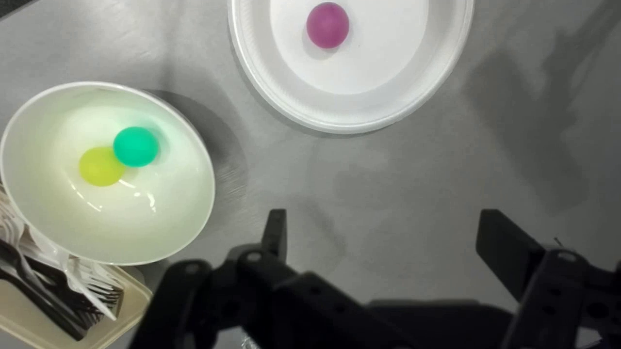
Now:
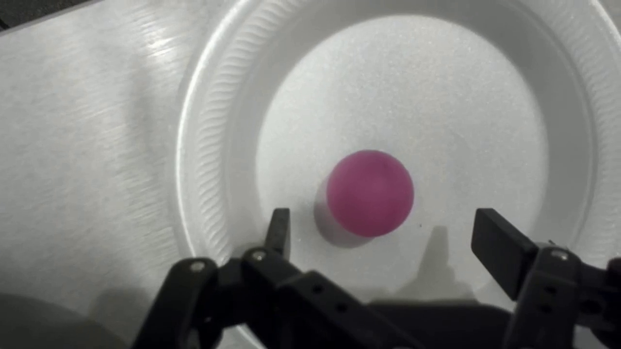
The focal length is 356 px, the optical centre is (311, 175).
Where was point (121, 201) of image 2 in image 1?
[204, 34]
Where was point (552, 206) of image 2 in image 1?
[431, 26]
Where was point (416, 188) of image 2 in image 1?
[356, 19]
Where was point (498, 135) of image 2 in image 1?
out of view
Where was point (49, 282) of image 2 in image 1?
[176, 78]
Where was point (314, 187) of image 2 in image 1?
[301, 21]
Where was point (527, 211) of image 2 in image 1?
[418, 30]
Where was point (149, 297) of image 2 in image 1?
[224, 85]
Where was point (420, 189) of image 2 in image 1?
[358, 19]
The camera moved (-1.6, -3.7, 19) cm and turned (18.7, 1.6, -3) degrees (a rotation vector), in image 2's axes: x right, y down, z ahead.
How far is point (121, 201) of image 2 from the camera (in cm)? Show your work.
Match in image 1: (204, 34)
Lens distortion: small
Without the rotation = (204, 34) rotated by (-18.7, -1.6, 3) degrees = (205, 151)
Disparity in x = 205 - 121 = 84 px
Pixels from centre = 205 - 311 = -106 px
Depth = (focal length * move right - pixels from centre * move ahead) / disparity = (356 * (-1.6) - (-106) * 19) / 84 = (-569.6 - (-2014)) / 84 = 1444.4 / 84 = 17.2 cm
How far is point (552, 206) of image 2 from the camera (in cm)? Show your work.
Match in image 1: (431, 26)
Lens distortion: small
Without the rotation = (431, 26) rotated by (-18.7, -1.6, 3) degrees = (416, 156)
Disparity in x = 416 - 552 = -136 px
Pixels from centre = 416 - 311 = 105 px
Depth = (focal length * move right - pixels from centre * move ahead) / disparity = (356 * (-1.6) - 105 * 19) / (-136) = (-569.6 - 1995) / (-136) = -2564.6 / (-136) = 18.9 cm
